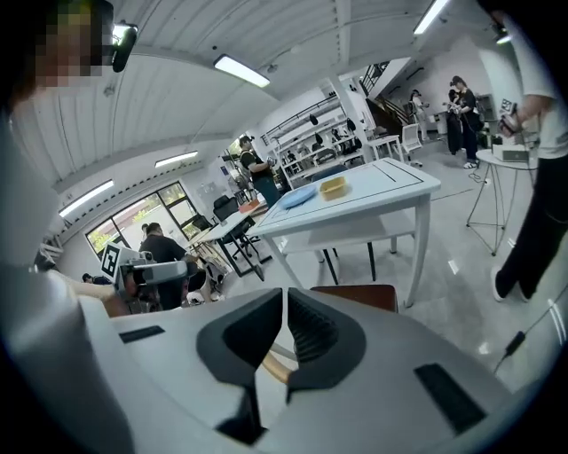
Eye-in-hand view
the seat at pixel column 355, row 296 camera distance (centimetres) = 49
